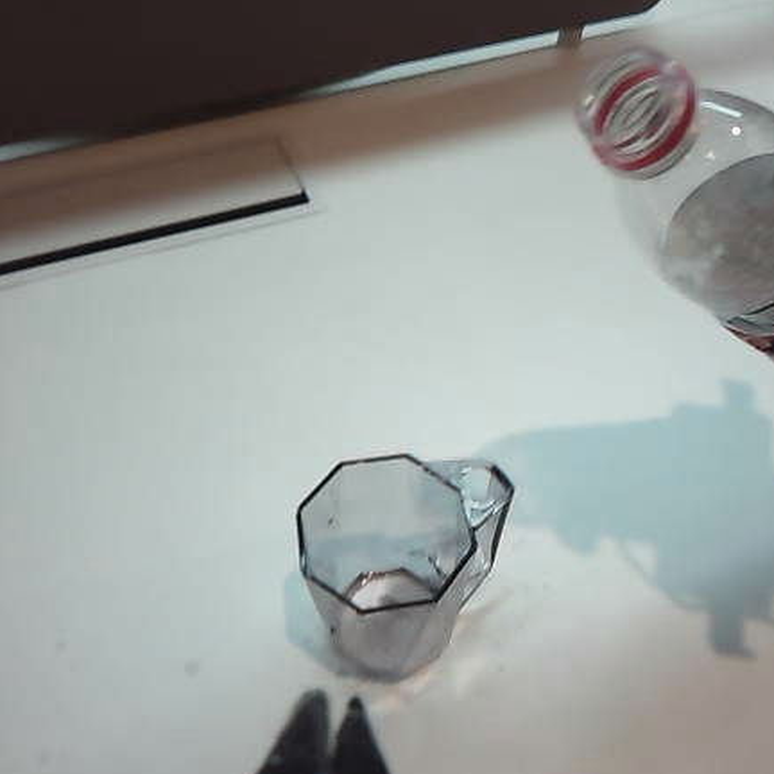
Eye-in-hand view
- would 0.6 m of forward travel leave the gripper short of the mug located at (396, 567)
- no
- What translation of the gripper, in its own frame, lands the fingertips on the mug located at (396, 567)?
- left 0.003 m, down 0.212 m, forward 0.276 m
